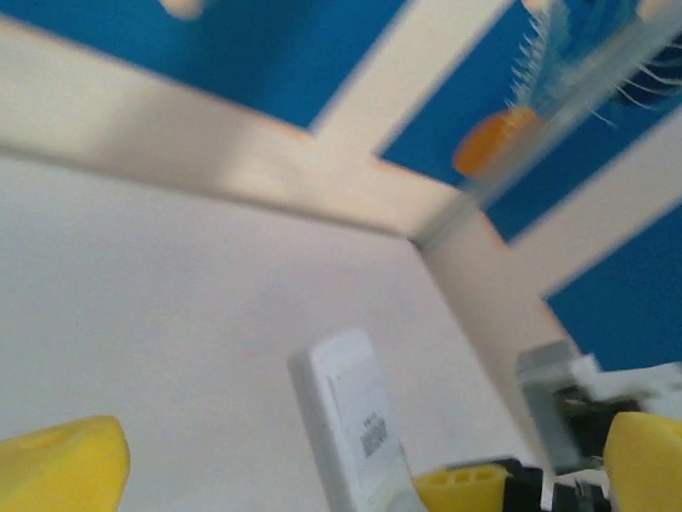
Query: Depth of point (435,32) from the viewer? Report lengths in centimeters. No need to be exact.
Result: 59 centimetres
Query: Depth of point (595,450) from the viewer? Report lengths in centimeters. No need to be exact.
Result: 15 centimetres
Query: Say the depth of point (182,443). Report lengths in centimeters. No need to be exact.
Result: 41 centimetres
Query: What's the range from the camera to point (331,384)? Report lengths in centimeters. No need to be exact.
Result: 20 centimetres
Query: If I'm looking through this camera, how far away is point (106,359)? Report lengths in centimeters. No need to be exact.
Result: 41 centimetres
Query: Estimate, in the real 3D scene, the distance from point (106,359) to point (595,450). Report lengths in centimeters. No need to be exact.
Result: 38 centimetres
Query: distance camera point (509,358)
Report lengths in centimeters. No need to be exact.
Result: 84 centimetres
